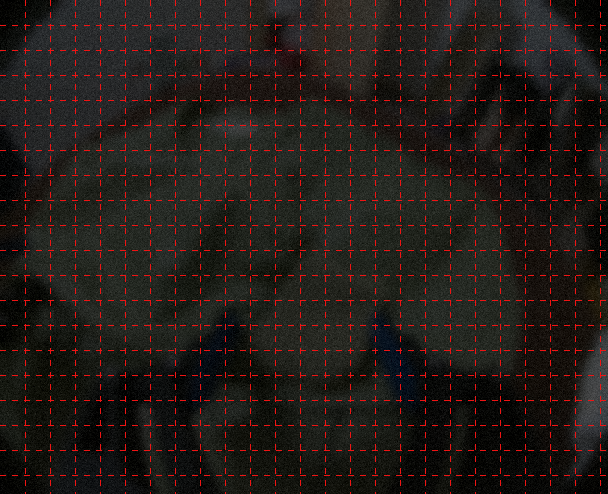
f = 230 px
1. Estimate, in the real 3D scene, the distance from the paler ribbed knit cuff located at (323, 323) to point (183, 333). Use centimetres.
around 8.1 centimetres
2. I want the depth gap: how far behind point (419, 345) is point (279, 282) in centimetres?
around 5.5 centimetres
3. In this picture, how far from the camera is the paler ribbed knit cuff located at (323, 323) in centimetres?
around 13.1 centimetres
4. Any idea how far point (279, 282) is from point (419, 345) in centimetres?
around 8.5 centimetres
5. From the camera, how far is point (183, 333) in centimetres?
around 11.6 centimetres
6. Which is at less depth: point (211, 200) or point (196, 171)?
point (211, 200)
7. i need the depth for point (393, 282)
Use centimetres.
around 15.4 centimetres
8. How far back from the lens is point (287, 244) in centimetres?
around 14.0 centimetres
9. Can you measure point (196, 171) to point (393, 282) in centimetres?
around 17.0 centimetres
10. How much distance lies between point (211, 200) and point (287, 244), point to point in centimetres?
around 5.6 centimetres
